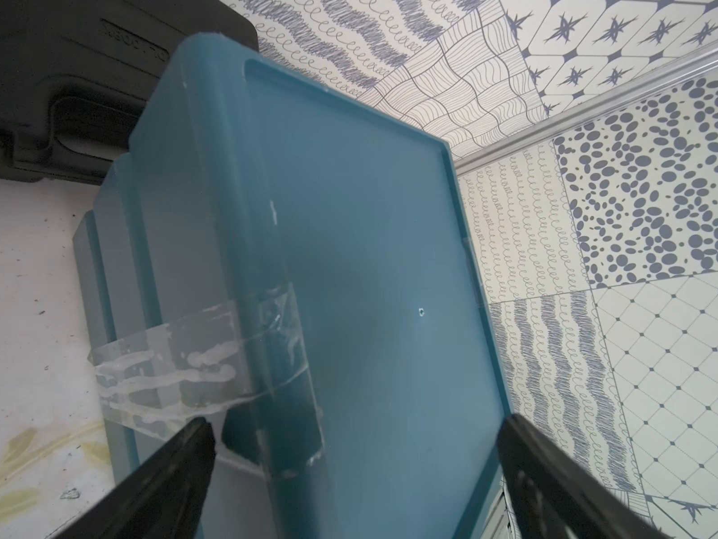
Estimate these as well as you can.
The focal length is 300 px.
> Pixel (x=156, y=475) is less than 0.05 m from camera, true?
no
> Identify whichever of pixel (x=545, y=478) and pixel (x=102, y=300) lies farther from the camera.
pixel (x=102, y=300)
> What is the distance between the camera and pixel (x=265, y=350)? Measure in meters. Just the number.
0.081
> Check whether the distance from the camera to pixel (x=568, y=246) exceeds 0.39 m.
yes
> Between pixel (x=652, y=329) and pixel (x=156, y=475), how far is it? Measure in meters. Just the number.
0.766
